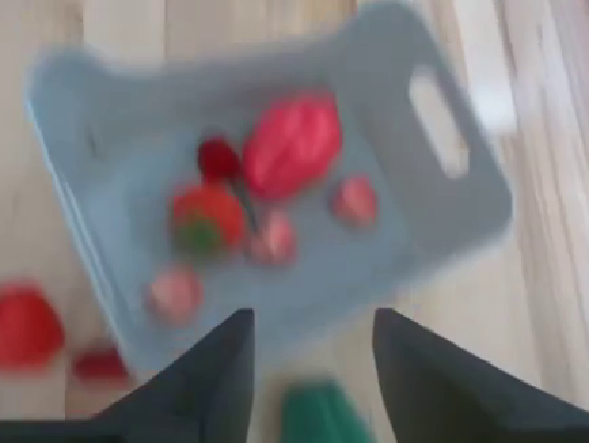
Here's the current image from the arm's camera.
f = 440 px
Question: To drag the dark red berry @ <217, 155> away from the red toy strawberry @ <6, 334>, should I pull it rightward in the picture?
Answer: yes

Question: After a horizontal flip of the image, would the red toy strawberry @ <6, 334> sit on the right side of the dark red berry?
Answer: yes

